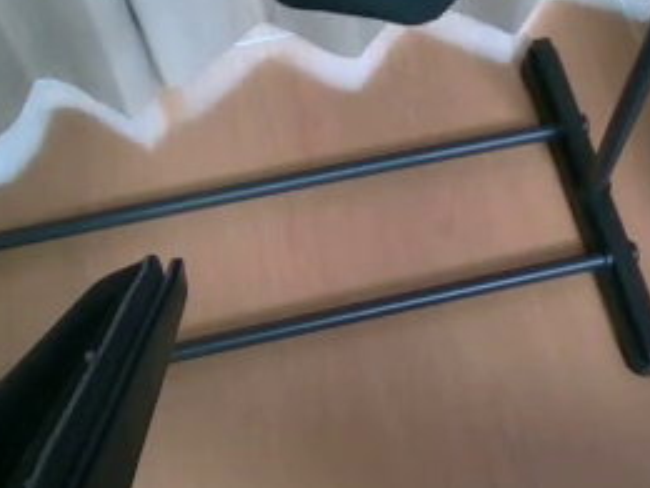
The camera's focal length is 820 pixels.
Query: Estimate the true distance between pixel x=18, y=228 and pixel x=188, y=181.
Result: ~18.3 cm
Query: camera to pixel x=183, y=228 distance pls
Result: ~88.3 cm
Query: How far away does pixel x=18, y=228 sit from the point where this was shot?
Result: ~90.1 cm
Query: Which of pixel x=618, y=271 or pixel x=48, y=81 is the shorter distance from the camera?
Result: Pixel x=618, y=271
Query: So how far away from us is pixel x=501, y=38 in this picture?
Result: ~97.2 cm
